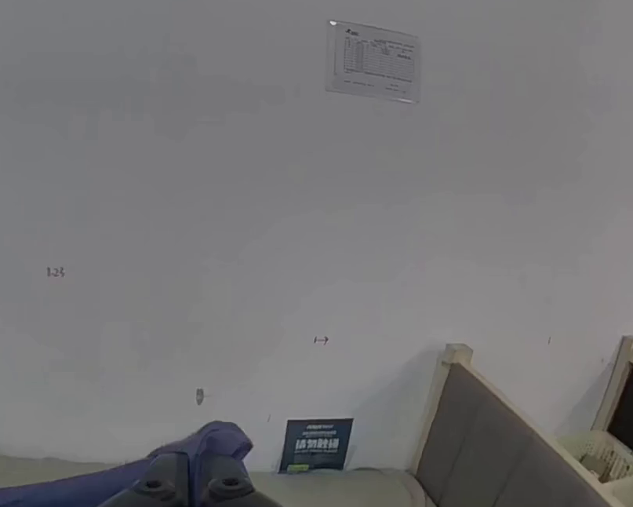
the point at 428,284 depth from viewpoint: 108.6 centimeters
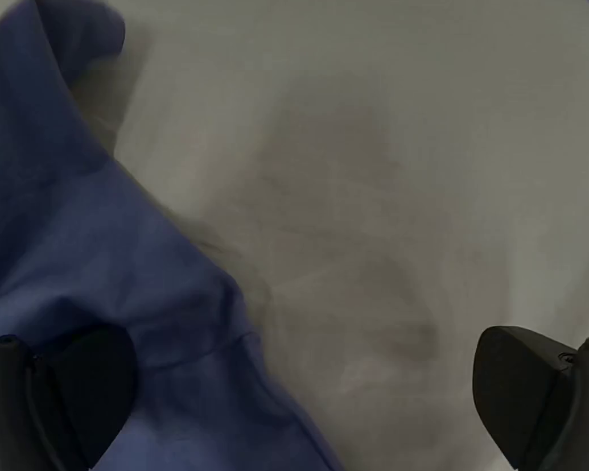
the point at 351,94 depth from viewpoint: 12.3 centimeters
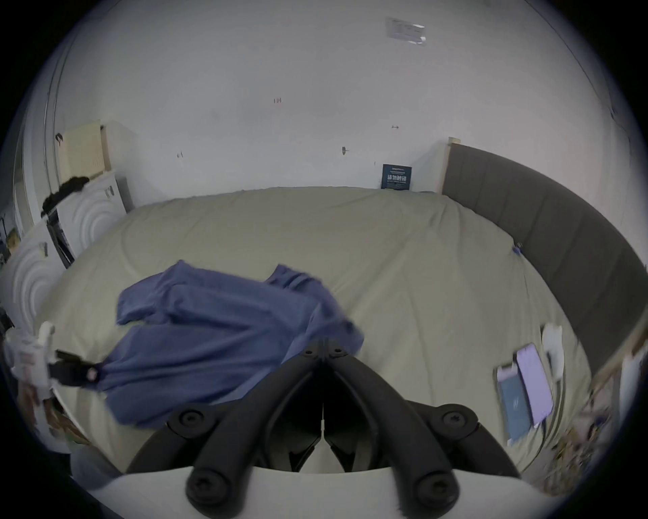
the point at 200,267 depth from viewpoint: 40.2 centimeters
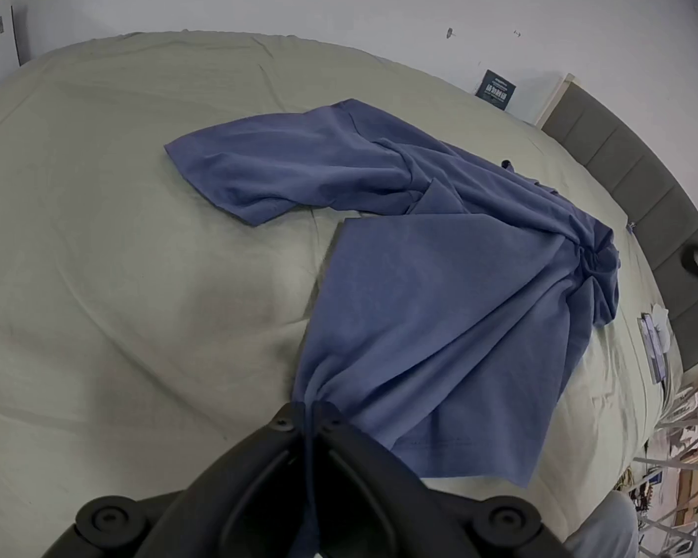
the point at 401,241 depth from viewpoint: 18.6 centimeters
